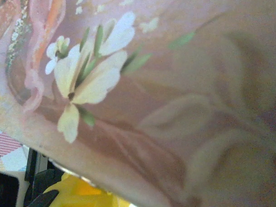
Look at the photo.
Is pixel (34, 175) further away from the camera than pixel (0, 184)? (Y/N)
Y.
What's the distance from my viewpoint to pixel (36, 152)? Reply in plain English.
The distance from the camera to pixel (36, 152) is 176 mm.
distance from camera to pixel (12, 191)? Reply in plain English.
The camera sees pixel (12, 191) at a depth of 128 mm.
